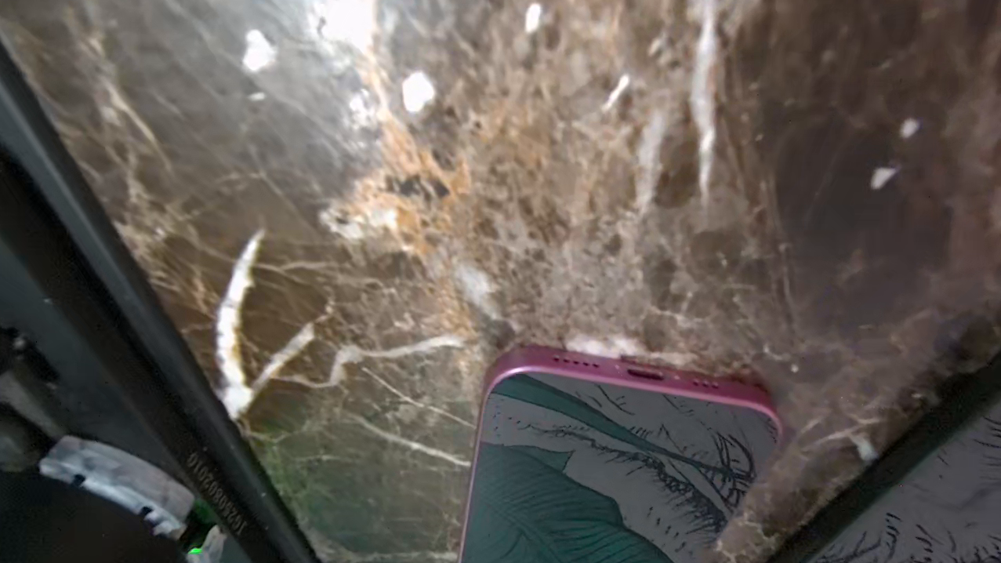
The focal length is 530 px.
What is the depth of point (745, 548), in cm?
16.4
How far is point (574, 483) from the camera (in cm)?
14.2
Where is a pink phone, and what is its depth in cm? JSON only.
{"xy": [625, 452], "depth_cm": 13.3}
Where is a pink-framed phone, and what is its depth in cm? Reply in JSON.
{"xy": [724, 397], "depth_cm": 12.1}
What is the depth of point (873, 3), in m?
0.078
